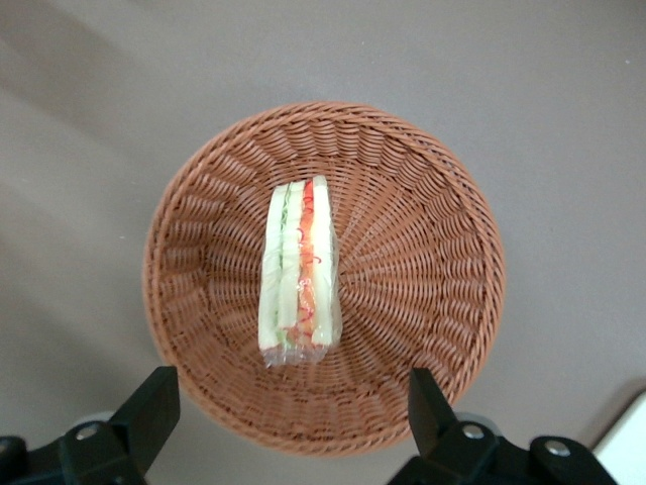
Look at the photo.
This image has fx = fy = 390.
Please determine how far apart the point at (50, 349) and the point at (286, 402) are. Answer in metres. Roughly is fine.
0.24 m
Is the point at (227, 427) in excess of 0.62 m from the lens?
No
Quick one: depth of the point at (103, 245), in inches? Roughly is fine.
15 in
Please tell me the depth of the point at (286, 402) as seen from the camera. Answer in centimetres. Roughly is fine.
36 cm
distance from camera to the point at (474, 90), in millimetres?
349 mm
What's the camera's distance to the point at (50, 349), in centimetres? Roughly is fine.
38 cm
